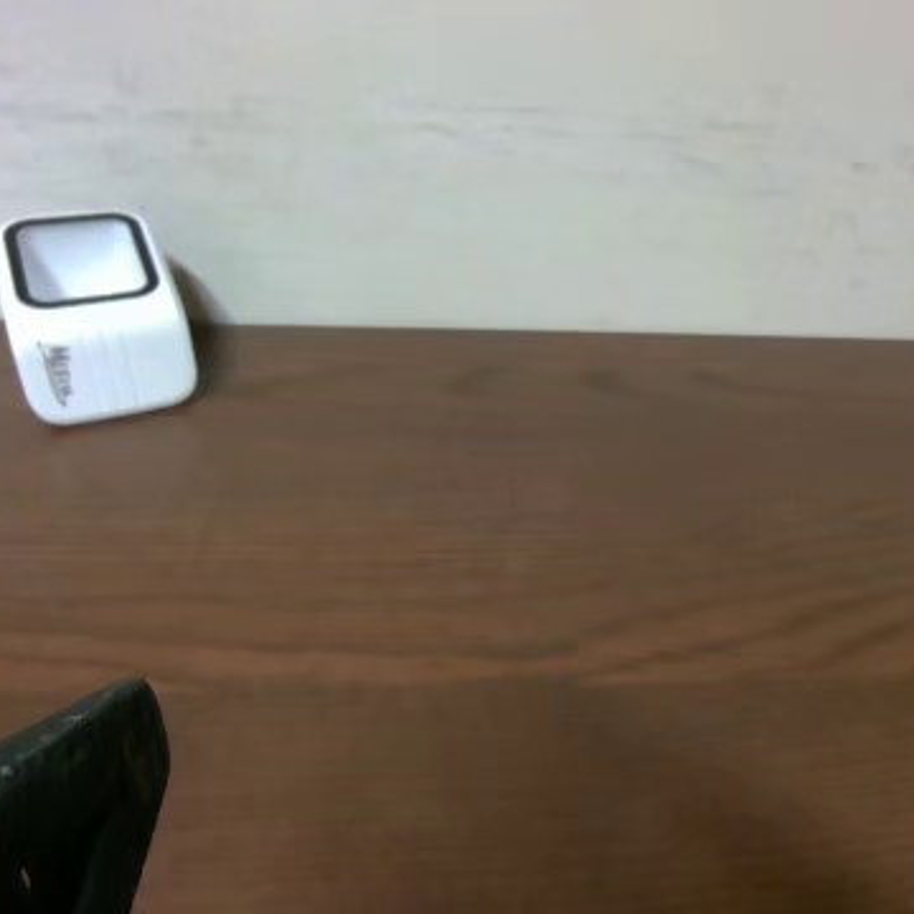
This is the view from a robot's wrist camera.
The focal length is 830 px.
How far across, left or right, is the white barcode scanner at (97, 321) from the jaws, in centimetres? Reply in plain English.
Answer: Seen from the wrist camera, the white barcode scanner at (97, 321) is offset from the fingertips by 25.9 centimetres to the left.
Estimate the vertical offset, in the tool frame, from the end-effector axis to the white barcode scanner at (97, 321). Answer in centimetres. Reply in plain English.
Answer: In gripper coordinates, the vertical correction needed to align with the white barcode scanner at (97, 321) is 4.7 centimetres down.
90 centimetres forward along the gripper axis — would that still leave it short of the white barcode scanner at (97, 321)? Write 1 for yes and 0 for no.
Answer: 0
